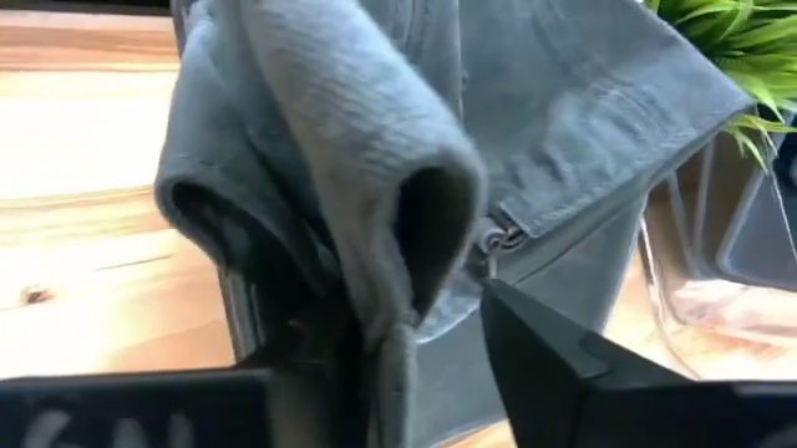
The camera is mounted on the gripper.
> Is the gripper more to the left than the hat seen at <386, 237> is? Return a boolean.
False
